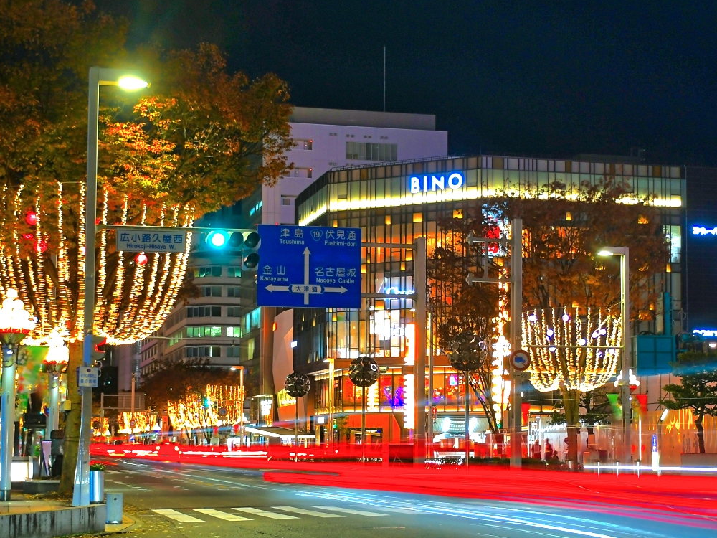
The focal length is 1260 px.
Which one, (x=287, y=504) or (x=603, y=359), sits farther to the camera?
(x=603, y=359)

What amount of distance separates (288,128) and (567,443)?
1087 inches

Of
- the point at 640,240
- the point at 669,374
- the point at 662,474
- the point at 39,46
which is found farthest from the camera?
the point at 669,374

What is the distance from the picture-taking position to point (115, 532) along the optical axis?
22373 mm

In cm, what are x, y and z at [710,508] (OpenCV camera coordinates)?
(825, 560, 2908)

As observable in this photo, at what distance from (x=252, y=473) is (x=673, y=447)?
22.4 m

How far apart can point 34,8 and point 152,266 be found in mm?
7865

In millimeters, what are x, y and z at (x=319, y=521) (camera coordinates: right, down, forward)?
(-756, 4884, 24387)

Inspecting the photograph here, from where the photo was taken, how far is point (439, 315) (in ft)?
238

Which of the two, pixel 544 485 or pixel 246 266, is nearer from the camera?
pixel 246 266

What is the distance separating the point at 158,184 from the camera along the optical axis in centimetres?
3013

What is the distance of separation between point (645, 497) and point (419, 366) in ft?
71.5

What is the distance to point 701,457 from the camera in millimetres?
47030

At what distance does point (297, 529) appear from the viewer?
2222cm

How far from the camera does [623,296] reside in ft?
153

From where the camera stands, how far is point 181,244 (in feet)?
92.8

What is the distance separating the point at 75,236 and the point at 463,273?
31.4 m

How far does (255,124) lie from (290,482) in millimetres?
24305

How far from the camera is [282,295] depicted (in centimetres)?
3577

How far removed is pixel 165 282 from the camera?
108 feet

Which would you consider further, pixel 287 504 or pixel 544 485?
pixel 544 485

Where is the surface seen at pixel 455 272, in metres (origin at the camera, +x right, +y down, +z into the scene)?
(4.72, 0.19, 61.23)

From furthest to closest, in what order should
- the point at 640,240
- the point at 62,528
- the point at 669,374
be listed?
the point at 669,374
the point at 640,240
the point at 62,528
